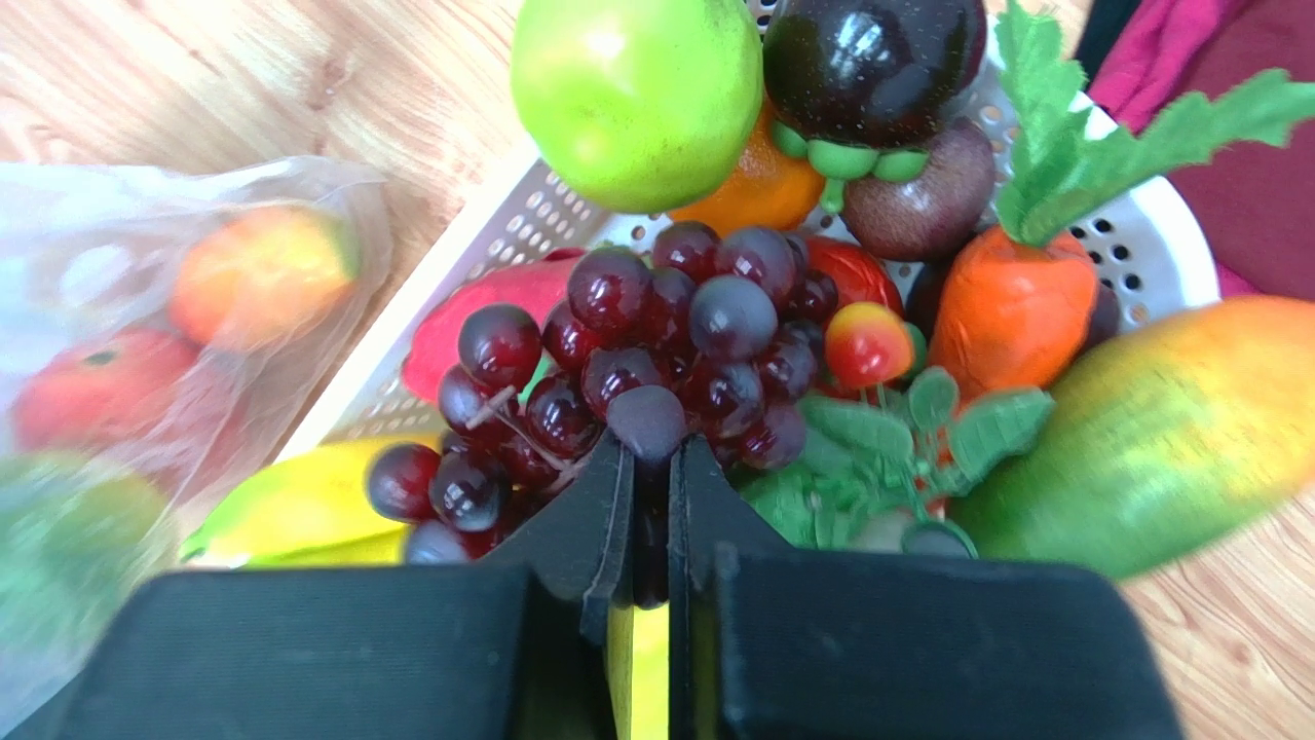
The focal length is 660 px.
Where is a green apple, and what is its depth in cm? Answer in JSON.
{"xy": [637, 73], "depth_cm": 16.5}
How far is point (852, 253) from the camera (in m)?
0.233
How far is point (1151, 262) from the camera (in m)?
0.229
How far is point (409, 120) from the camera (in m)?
0.318
